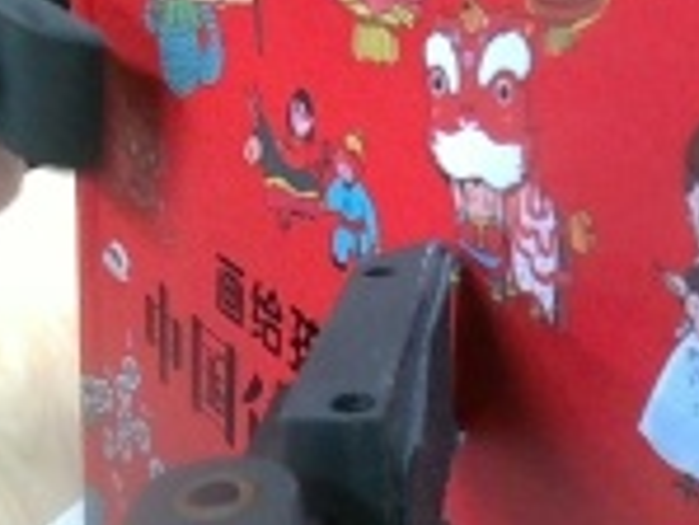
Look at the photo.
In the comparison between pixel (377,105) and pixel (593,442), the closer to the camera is pixel (593,442).
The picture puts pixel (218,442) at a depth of 17.6cm.
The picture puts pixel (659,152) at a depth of 7.5cm.
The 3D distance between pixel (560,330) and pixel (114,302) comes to 13.1cm.
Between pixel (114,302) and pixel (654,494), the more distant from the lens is pixel (114,302).
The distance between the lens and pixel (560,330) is 8.8cm.
